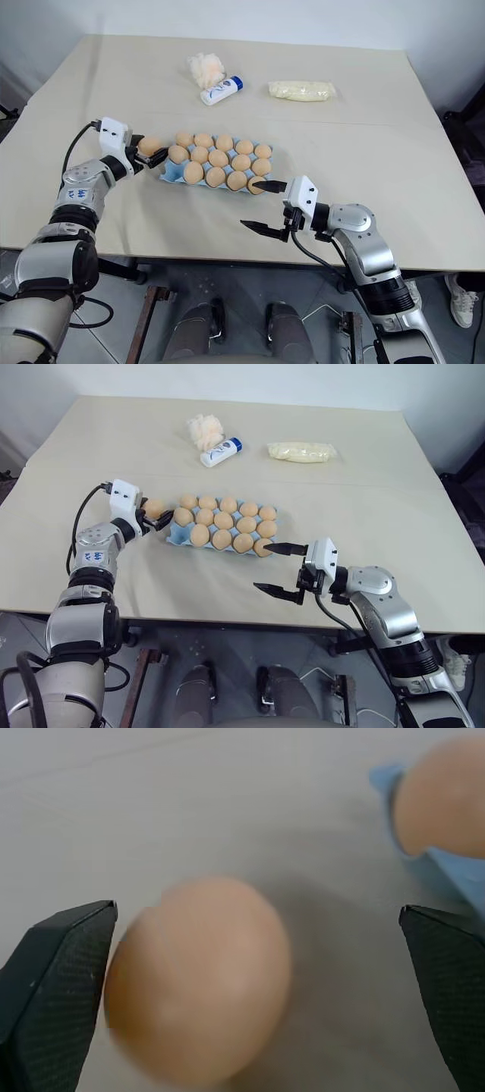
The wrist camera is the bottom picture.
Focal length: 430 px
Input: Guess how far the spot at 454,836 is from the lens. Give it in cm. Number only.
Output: 11.0
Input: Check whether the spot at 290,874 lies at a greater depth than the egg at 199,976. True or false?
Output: True
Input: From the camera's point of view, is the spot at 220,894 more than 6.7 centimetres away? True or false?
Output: True
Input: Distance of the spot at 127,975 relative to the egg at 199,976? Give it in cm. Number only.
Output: 1.4
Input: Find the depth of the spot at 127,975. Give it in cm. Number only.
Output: 8.4
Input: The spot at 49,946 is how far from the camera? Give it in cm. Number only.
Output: 6.9
